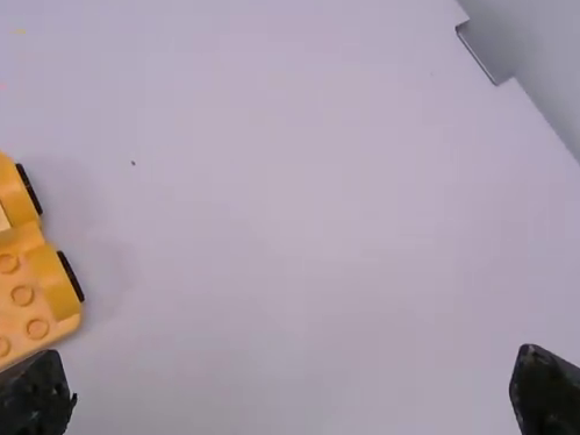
[INFO] depth of pixel column 188, row 50: 29.2 centimetres
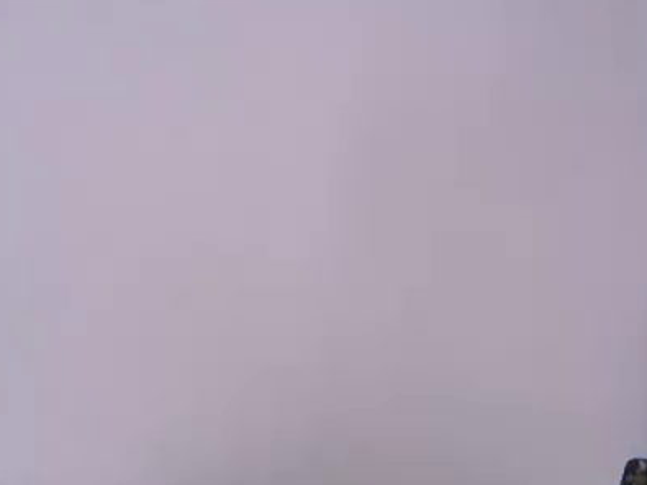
[INFO] depth of pixel column 389, row 444: 24.7 centimetres
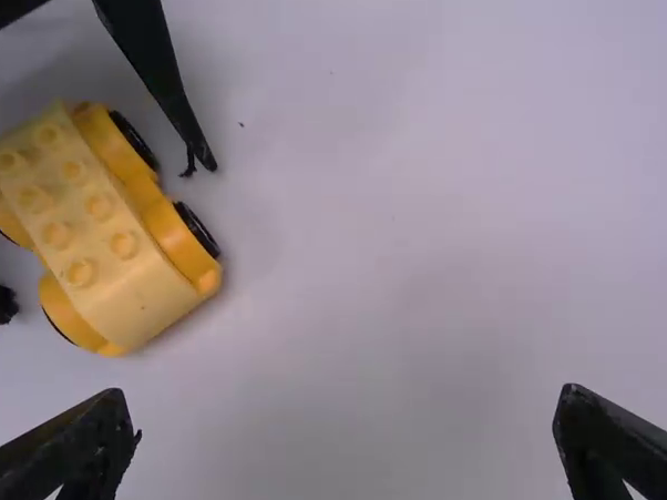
[INFO] depth of pixel column 362, row 113: 19.8 centimetres
